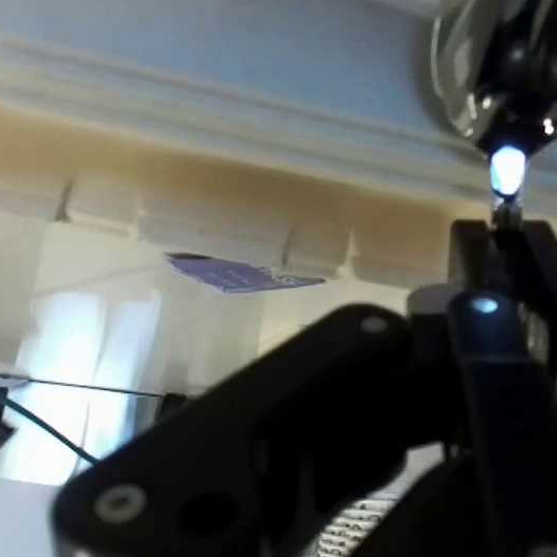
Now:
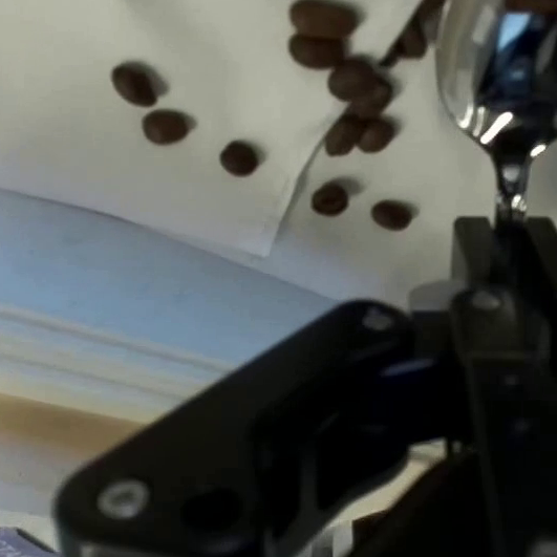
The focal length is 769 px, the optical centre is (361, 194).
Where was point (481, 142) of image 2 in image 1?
moved
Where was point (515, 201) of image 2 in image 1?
moved
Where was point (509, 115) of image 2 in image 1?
moved
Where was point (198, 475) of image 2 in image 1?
on the gripper
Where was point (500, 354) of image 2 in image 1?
on the gripper
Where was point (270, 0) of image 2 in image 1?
out of view
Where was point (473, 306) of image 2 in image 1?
on the gripper
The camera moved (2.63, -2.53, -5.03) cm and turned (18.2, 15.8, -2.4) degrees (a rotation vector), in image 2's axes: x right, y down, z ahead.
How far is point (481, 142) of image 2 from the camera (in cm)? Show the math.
Same point in image 1: it moved, so can't triangulate
Estimated depth ≈ 15.3 cm
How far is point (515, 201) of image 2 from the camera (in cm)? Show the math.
Same point in image 1: it moved, so can't triangulate
Estimated depth ≈ 16.0 cm
